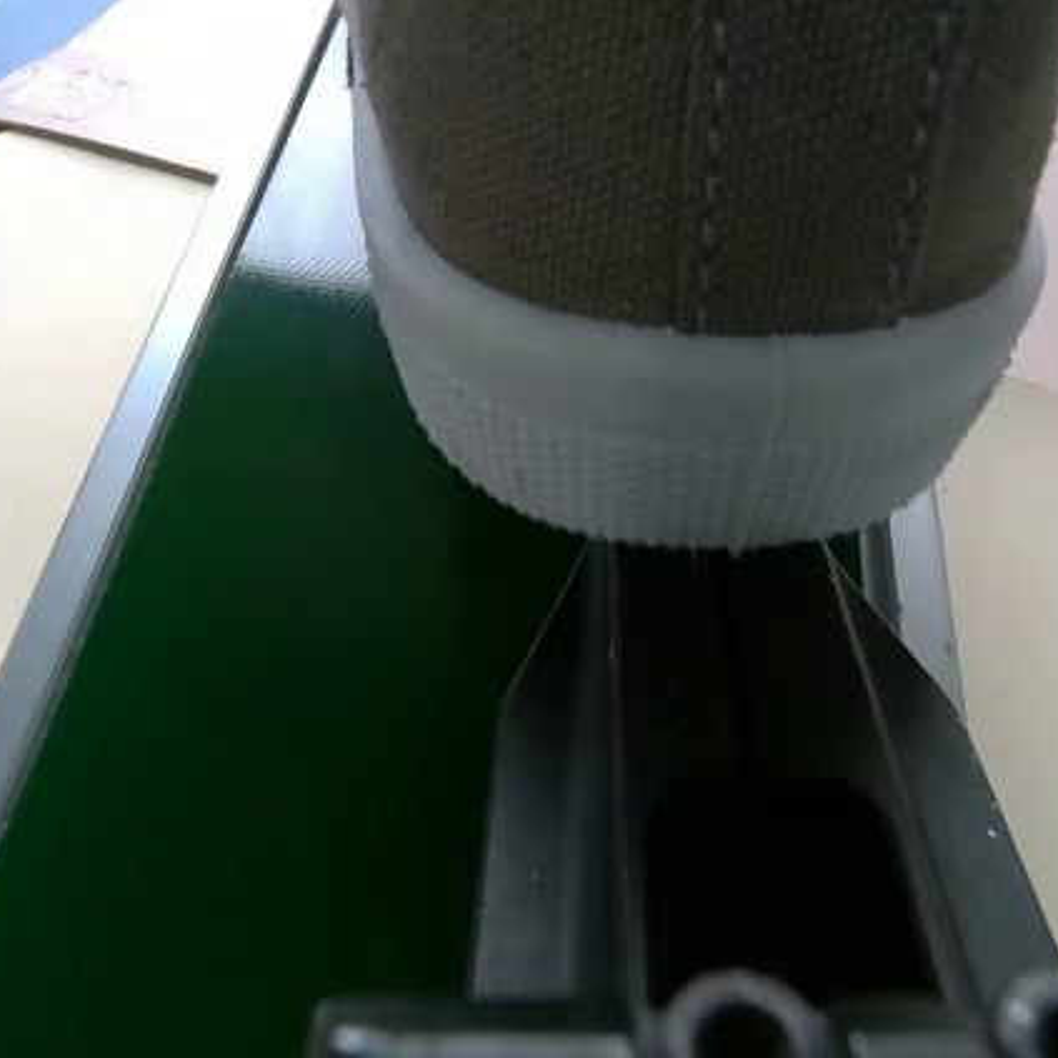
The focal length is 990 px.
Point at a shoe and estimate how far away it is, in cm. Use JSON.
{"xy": [704, 118], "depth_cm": 4.9}
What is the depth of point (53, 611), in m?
0.095
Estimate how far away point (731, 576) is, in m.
0.069
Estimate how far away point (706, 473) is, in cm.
6.0
